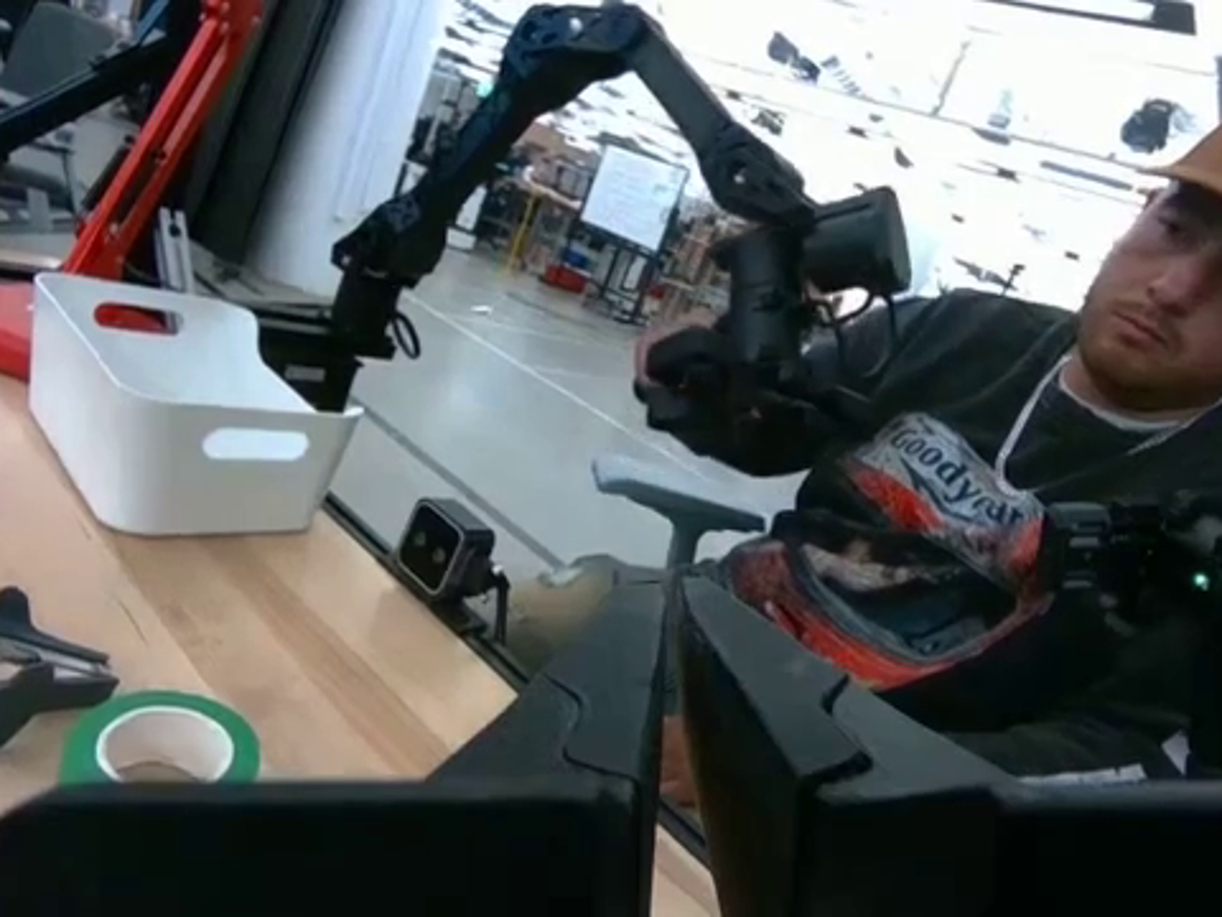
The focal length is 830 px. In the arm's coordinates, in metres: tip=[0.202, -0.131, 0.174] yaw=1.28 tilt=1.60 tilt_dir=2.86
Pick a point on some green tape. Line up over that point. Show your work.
Green tape: at (176, 729)
Going straight down, the gripper lands: below the image
Offset right in the image ≈ -0.099 m
Offset up in the image ≈ 0.155 m
Image right, in the arm's axes = (cos(yaw), sin(yaw)) = (cos(1.28), sin(1.28)) = (0.287, 0.958)
Image up, in the arm's axes = (-sin(yaw), cos(yaw)) = (-0.958, 0.287)
Move = offset right × image right + offset up × image up = -0.099 × (0.287, 0.958) + 0.155 × (-0.958, 0.287) = (-0.177, -0.050) m
Goal = tip + move = (0.202, -0.131) + (-0.177, -0.050) = (0.025, -0.181) m
Distance to move = √((-0.177)² + (-0.050)²) = 0.184 m
Already lined up (within 0.02 m)? 0.184 ≥ 0.02, so no
